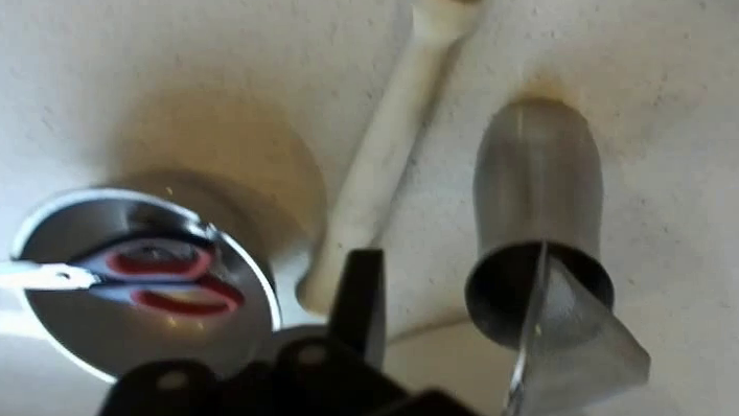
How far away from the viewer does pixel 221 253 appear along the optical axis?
56.9cm

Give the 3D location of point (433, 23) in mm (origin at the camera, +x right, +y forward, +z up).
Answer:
(38, 454, 110)

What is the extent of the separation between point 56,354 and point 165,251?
267 millimetres

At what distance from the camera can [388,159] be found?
0.508m

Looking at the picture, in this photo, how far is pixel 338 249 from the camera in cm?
55.4

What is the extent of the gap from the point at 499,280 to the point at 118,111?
1.059 ft

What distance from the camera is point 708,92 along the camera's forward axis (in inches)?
19.11

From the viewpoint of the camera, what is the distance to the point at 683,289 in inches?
22.89

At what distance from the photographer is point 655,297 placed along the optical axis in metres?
0.591

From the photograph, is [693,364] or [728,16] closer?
[728,16]

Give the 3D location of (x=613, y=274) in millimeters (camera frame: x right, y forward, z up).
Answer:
(191, 585, -52)

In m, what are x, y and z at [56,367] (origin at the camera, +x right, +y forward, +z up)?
(-0.300, 0.780, -0.155)

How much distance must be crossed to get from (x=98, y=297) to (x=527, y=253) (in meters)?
0.383

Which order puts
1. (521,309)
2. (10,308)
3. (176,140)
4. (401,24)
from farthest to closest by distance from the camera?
1. (10,308)
2. (176,140)
3. (401,24)
4. (521,309)

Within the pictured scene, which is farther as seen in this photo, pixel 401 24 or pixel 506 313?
pixel 401 24

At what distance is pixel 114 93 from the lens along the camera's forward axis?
1.881 feet

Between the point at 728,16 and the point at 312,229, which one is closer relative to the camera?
the point at 728,16

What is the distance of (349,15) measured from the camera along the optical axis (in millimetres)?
500

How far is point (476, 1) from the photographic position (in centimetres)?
45.0

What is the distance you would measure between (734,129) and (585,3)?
138mm

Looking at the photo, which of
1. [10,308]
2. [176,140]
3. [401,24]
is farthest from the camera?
[10,308]

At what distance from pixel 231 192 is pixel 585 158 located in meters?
0.277

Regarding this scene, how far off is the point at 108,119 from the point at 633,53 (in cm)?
37.9
